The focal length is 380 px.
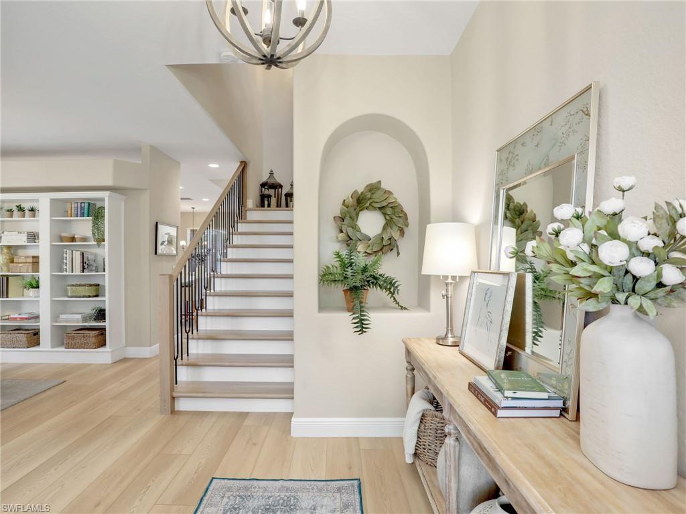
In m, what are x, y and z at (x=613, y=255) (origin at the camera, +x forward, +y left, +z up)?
(0.79, -0.56, 0.00)

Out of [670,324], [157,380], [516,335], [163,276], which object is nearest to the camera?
[670,324]

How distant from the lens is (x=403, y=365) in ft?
8.95

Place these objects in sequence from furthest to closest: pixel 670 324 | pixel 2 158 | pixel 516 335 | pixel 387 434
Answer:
1. pixel 2 158
2. pixel 387 434
3. pixel 516 335
4. pixel 670 324

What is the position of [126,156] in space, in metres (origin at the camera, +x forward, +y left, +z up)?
(5.50, 3.10, 1.44)

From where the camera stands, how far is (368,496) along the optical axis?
6.68 feet

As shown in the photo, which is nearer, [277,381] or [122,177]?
[277,381]

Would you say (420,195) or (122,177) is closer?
(420,195)

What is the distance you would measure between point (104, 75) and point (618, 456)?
383 centimetres

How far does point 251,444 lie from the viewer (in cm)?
260

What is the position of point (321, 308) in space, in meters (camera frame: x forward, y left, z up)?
(3.00, 0.16, -0.40)

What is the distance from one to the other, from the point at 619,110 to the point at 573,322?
0.66 metres

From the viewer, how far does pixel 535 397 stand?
1.20 meters

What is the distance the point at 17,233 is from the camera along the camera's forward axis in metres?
4.84

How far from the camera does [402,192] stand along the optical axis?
10.3ft

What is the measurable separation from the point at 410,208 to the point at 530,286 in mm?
1711

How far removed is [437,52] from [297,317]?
2107mm

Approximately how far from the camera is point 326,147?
112 inches

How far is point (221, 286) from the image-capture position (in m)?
4.43

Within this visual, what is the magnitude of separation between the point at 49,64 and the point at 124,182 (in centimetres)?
193

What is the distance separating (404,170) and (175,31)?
6.12 feet

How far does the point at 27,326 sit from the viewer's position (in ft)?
16.6

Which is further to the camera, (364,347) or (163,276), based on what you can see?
(163,276)
